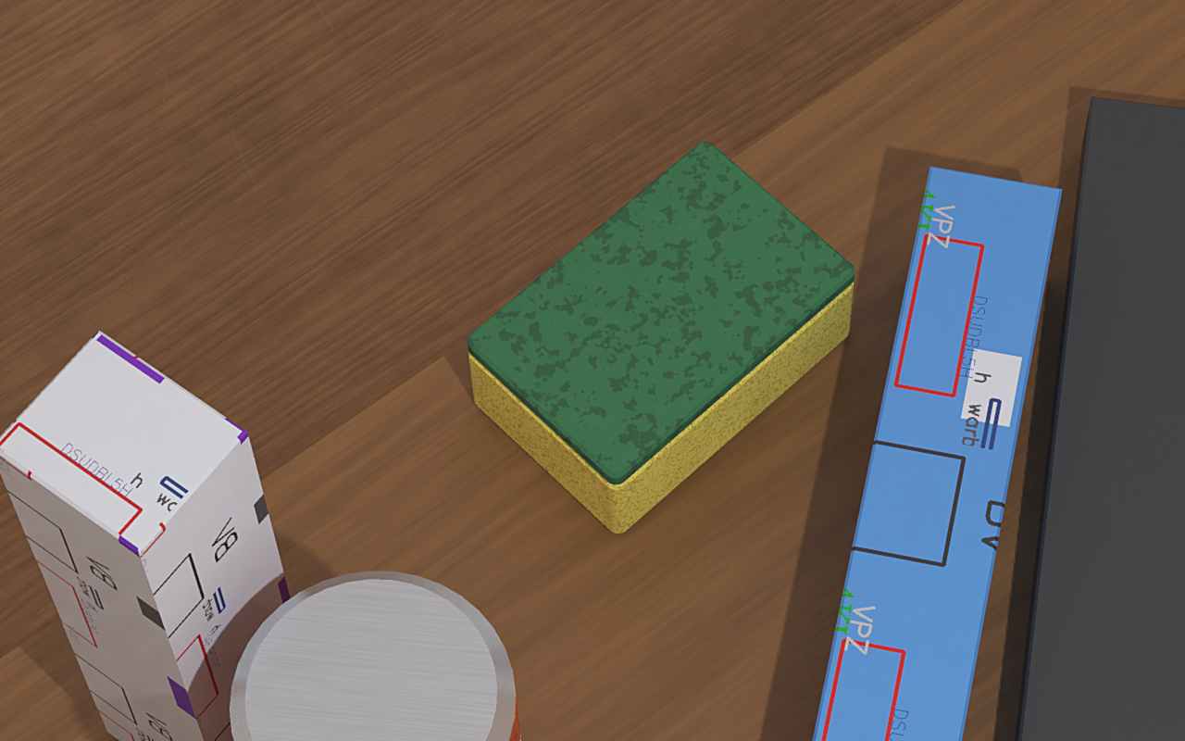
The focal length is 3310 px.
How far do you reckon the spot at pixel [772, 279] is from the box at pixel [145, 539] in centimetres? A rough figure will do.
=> around 24 cm
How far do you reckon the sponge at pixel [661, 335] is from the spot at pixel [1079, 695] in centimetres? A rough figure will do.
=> around 15 cm
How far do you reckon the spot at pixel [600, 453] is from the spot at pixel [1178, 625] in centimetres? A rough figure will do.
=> around 16 cm
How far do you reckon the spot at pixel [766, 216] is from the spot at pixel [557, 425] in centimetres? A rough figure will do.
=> around 9 cm
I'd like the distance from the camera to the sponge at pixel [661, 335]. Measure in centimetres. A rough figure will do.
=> around 90 cm
